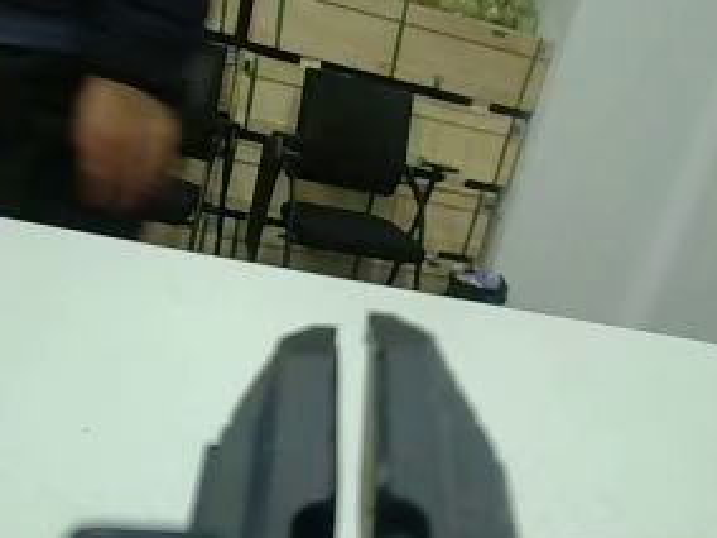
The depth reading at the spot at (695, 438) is 18 inches.
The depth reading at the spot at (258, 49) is 121 inches.
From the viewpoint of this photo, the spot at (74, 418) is 13 inches away.
